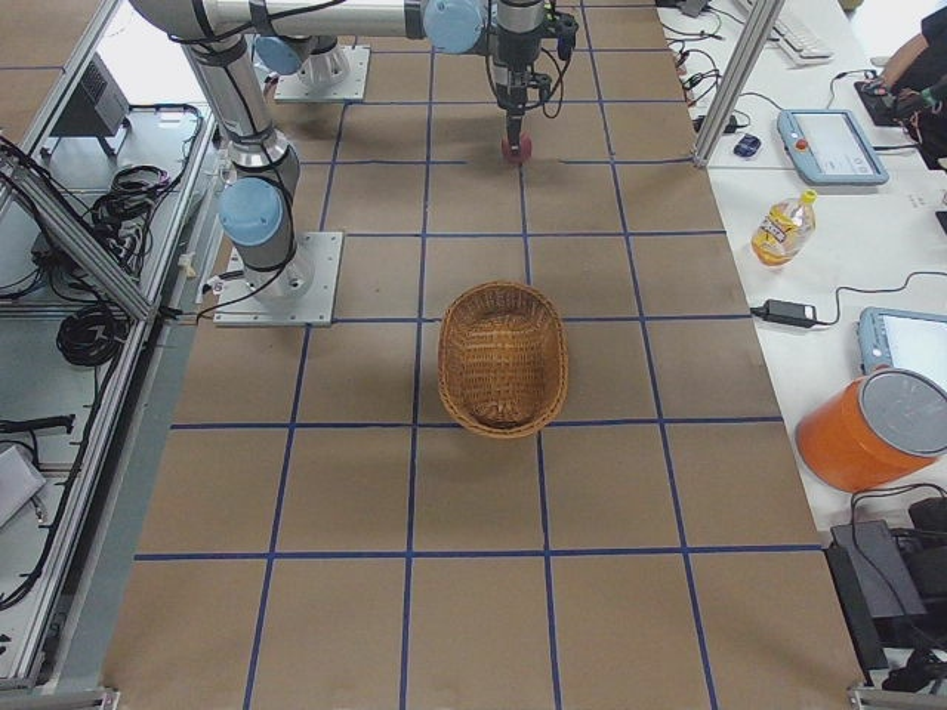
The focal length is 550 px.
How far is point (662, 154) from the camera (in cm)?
143.5
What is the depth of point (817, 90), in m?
1.685
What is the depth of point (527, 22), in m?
0.843
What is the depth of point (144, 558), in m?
0.944
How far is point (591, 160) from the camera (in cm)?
142.4
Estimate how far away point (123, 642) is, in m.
0.879
